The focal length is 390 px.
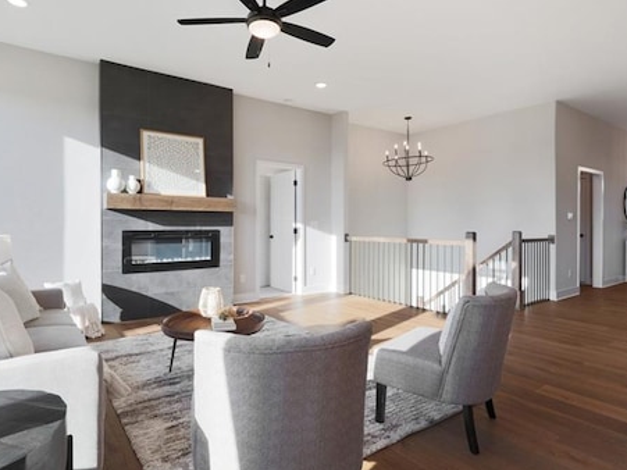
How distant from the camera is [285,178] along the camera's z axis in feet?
22.2

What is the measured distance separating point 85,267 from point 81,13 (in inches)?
105

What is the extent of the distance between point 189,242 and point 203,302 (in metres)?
2.40

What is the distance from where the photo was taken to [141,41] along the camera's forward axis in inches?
151

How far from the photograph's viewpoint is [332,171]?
6846 mm

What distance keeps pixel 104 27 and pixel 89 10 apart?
299 millimetres

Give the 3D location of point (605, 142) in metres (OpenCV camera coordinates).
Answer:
(5.30, -1.70, 7.35)

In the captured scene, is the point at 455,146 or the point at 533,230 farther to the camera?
the point at 455,146

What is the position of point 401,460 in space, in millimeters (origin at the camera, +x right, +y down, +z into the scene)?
(442, 1156, 2041)

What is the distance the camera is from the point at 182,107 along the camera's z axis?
197 inches

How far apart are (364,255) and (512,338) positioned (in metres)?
2.85

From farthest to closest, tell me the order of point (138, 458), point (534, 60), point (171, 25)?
1. point (534, 60)
2. point (171, 25)
3. point (138, 458)

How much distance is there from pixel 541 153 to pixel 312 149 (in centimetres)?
356

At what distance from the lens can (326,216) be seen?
22.4 feet

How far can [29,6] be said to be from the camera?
316 centimetres

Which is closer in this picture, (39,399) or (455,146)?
(39,399)

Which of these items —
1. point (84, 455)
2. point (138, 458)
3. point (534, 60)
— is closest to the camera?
point (84, 455)

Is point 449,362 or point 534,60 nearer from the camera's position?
point 449,362

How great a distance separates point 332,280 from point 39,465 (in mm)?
5787

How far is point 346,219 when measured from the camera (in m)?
6.70

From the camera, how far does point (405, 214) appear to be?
326 inches

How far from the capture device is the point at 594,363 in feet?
11.4

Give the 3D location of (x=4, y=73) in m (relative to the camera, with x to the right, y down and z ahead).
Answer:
(-3.28, -1.72, 3.88)
